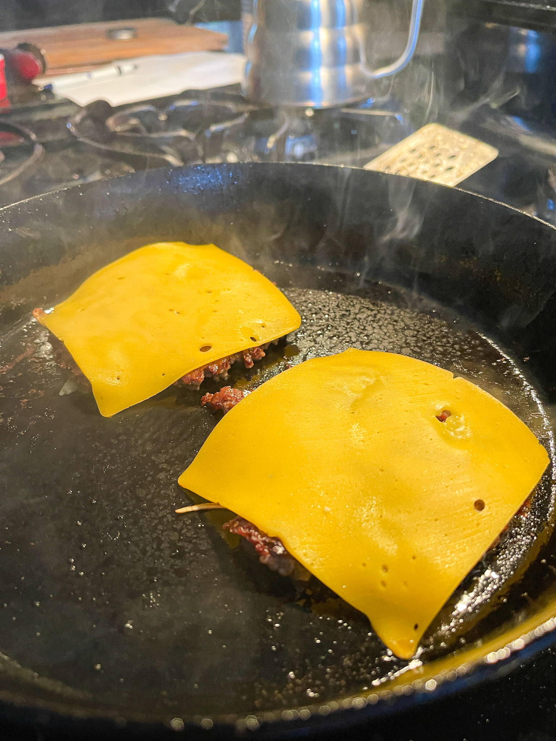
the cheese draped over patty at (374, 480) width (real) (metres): 0.10
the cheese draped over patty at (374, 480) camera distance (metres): 0.20
